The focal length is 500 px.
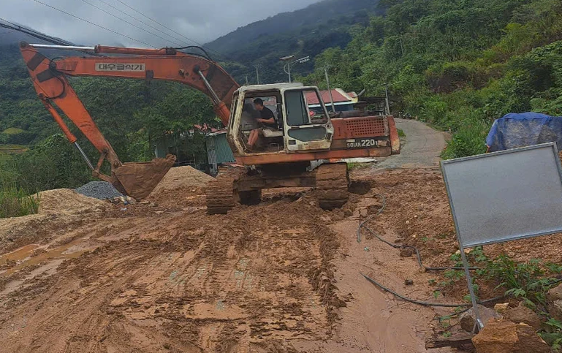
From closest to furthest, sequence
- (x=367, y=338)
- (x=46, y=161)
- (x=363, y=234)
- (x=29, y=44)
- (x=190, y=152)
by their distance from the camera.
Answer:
1. (x=367, y=338)
2. (x=363, y=234)
3. (x=29, y=44)
4. (x=46, y=161)
5. (x=190, y=152)

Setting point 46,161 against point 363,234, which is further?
point 46,161

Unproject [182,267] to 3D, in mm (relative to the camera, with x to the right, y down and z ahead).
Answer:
(-1144, 1051, 5758)

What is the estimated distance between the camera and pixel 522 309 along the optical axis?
342cm

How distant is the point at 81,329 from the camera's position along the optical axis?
404cm

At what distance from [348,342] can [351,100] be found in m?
24.7

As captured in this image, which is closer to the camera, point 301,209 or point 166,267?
point 166,267

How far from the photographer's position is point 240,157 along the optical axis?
374 inches

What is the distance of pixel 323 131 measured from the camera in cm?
944

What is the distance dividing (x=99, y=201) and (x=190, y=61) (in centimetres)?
447

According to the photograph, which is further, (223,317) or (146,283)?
(146,283)

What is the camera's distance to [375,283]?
4.91 meters

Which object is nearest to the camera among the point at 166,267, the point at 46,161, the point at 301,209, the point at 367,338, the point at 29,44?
the point at 367,338

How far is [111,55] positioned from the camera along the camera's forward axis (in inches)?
453

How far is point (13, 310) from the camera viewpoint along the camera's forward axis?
15.7 ft

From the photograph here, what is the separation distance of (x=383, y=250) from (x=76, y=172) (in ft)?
56.9

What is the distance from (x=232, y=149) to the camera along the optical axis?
9524 mm

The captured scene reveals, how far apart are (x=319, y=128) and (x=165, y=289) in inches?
207

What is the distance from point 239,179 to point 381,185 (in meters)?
3.44

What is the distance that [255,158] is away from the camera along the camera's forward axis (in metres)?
9.47

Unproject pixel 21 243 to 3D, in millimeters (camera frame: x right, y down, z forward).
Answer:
(-4463, 1157, 8566)

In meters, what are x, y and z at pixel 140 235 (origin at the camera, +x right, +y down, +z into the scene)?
(-2.26, 0.95, 8.01)

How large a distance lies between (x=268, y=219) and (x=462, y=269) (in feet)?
13.0
